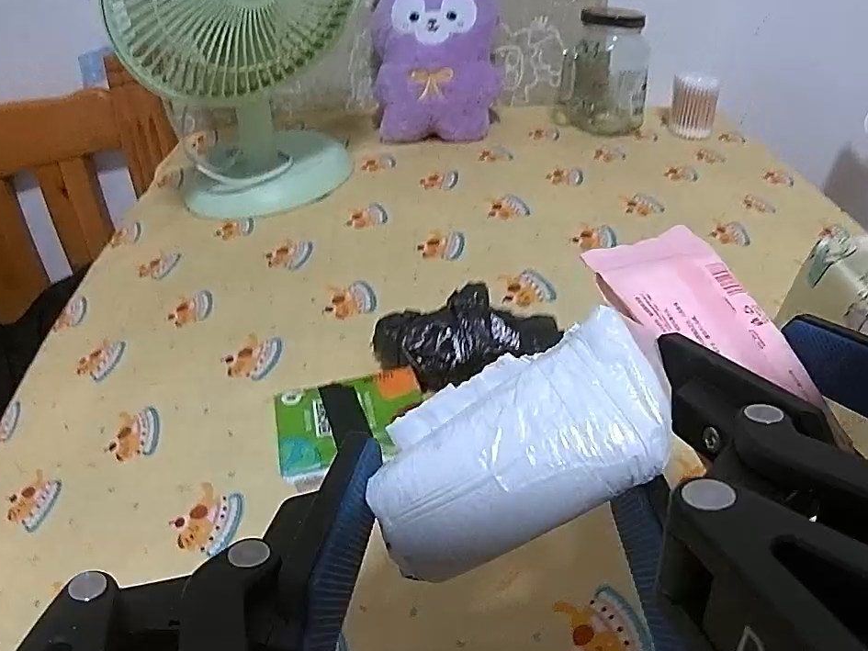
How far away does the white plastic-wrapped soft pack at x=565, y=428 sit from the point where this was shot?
about 97mm

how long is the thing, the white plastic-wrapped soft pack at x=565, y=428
about 58mm

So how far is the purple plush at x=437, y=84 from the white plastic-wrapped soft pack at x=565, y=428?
about 517mm

